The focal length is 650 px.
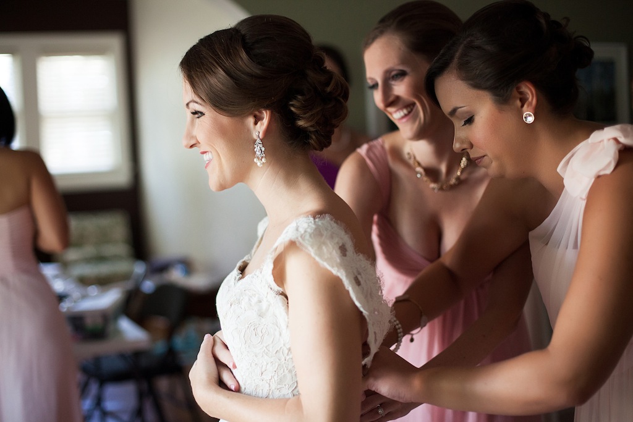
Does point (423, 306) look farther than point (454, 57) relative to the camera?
Yes

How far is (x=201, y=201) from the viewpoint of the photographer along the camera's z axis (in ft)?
23.1

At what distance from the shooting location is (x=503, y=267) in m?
1.70

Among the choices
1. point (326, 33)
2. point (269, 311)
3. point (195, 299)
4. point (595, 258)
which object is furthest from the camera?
point (195, 299)

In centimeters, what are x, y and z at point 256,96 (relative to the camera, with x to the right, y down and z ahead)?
(-12, -23, 127)

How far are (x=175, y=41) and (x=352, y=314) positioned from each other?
19.7 feet

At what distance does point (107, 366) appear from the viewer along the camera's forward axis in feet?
12.9

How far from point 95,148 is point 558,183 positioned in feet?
25.6

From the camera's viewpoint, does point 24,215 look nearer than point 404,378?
No

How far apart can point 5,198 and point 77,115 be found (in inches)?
234

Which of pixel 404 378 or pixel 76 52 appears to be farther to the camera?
pixel 76 52

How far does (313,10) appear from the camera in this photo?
8.40 feet

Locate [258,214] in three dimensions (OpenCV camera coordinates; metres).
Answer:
(-0.41, 0.03, 4.62)

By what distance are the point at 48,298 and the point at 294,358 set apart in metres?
1.95

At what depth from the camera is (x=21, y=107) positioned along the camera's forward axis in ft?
25.7

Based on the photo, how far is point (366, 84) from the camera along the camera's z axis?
9.37 feet

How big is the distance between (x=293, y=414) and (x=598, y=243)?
603mm

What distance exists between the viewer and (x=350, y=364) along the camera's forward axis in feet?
3.69

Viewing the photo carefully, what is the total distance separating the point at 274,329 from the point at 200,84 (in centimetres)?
51

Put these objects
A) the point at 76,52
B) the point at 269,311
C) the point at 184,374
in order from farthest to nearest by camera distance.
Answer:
the point at 76,52, the point at 184,374, the point at 269,311

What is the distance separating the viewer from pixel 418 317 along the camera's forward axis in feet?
5.35

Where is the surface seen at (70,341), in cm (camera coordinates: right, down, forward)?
(-107, 57, 282)

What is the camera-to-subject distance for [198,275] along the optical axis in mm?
6961
